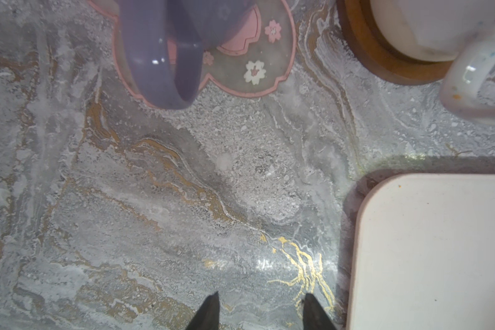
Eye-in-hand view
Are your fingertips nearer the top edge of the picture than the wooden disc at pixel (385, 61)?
No.

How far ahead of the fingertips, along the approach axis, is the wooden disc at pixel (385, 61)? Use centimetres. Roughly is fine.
Roughly 9 cm ahead of the tips.

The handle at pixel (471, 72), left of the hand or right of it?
Confirmed: right.

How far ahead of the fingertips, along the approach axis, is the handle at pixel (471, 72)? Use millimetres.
Something like 42 mm.

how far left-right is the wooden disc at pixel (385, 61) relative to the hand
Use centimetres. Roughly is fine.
8 cm to the right, approximately.

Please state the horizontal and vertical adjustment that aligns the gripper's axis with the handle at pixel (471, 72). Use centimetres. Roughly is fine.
The gripper should go 9 cm to the right and 9 cm up.

